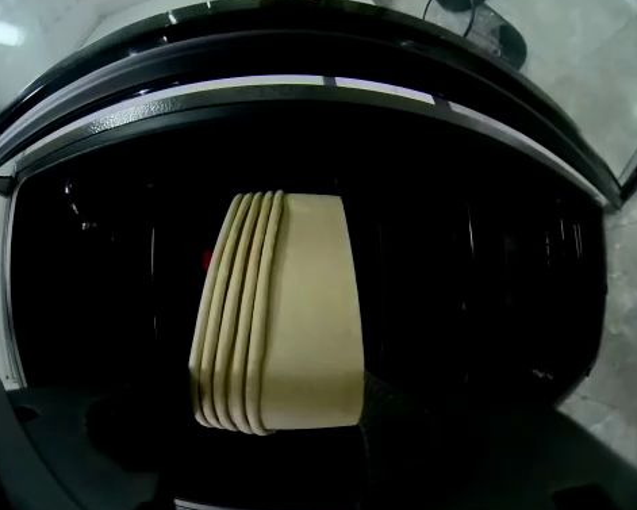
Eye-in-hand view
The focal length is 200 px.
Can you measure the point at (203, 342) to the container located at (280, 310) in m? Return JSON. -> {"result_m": 0.033}
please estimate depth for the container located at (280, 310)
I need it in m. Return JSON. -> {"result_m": 0.078}
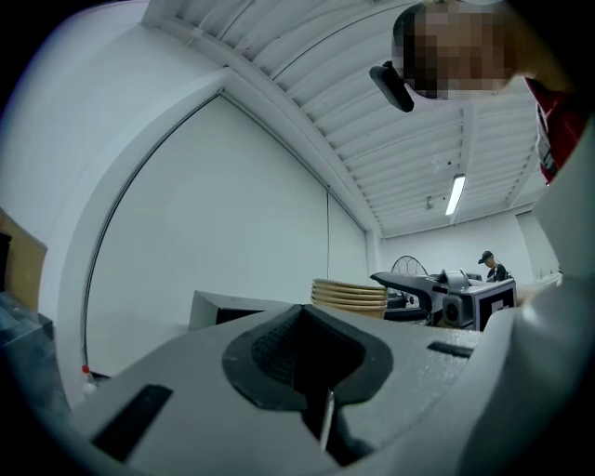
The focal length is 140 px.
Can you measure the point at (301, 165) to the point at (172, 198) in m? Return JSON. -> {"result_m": 1.455}
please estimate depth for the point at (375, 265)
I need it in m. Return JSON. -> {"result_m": 2.883}
